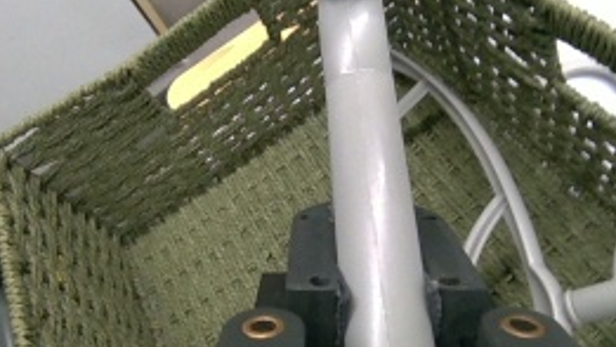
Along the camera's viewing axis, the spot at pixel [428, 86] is 30.3 centimetres out.
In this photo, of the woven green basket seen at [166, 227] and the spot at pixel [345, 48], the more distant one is the woven green basket seen at [166, 227].
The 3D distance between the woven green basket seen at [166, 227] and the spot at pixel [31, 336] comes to 15.8 centimetres.
